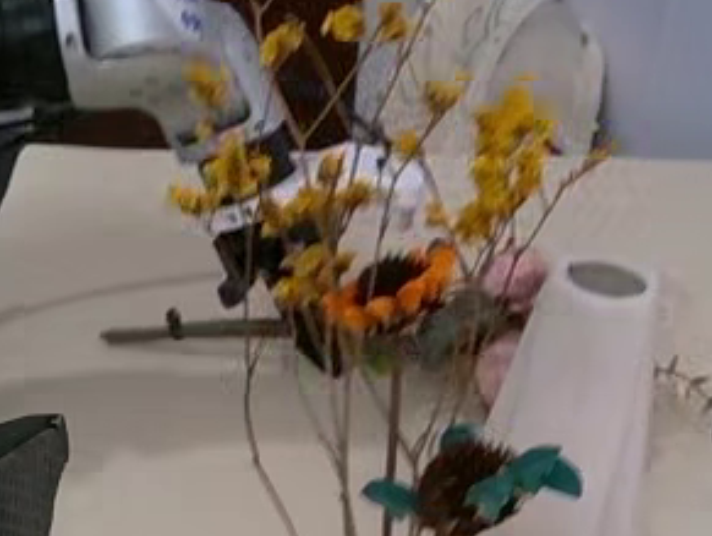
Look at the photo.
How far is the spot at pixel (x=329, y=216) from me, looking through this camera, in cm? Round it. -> 25 centimetres
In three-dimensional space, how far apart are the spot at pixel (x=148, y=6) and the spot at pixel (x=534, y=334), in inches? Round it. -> 9 inches
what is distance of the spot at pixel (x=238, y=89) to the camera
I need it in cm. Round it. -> 48 centimetres
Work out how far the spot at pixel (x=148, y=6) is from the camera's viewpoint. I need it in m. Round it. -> 0.44 metres
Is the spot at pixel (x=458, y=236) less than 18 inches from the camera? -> yes
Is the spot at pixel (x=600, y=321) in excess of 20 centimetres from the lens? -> yes
